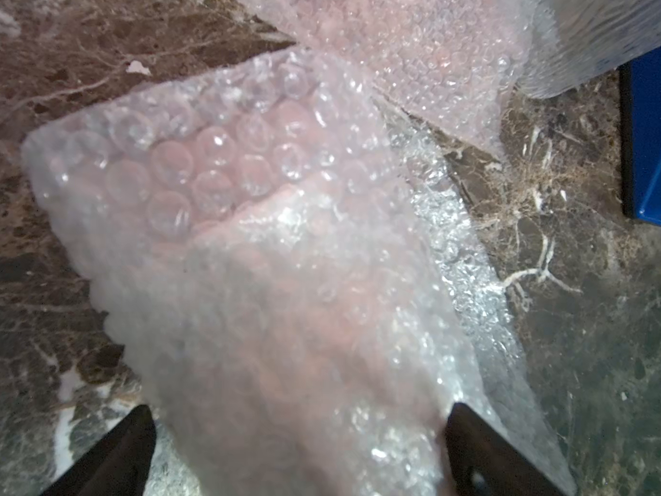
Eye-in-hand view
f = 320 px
Operator: sideways + vertical offset from gripper axis to the bubble wrap at <429, 20>
Robot: 0.079 m right and 0.109 m up
Operator: How far must the jaws travel forward to reach the level of the bubble wrap at <429, 20>?
Robot: 0.165 m
